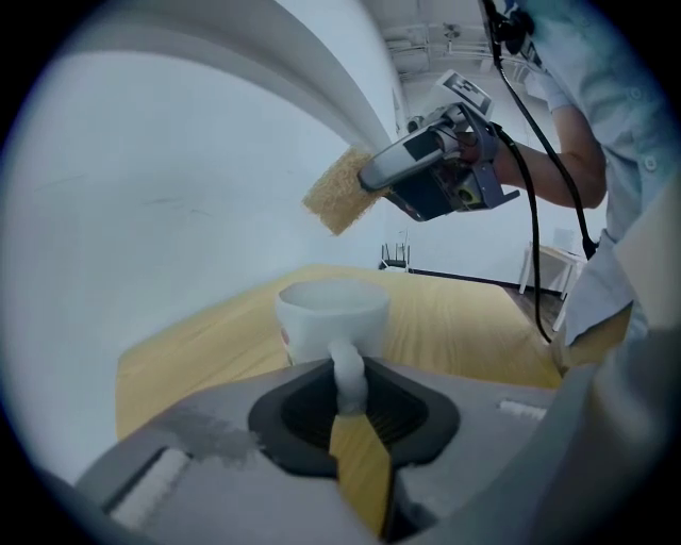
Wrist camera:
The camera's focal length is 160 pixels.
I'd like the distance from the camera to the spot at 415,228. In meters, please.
2.086
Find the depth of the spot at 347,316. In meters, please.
0.112
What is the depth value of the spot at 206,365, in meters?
0.156
